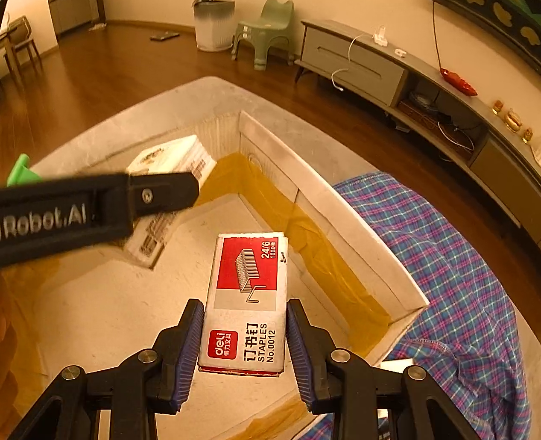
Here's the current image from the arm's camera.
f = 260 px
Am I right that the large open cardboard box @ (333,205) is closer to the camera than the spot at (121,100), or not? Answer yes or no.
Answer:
yes
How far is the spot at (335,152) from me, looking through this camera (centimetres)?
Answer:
About 41 centimetres.
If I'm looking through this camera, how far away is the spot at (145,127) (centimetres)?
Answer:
40 centimetres.
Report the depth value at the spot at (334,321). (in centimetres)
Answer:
It's roughly 24 centimetres from the lens.
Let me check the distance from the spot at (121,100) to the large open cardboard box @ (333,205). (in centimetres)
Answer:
Straight line: 166 centimetres.
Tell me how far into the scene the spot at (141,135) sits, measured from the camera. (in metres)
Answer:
0.39 metres from the camera.
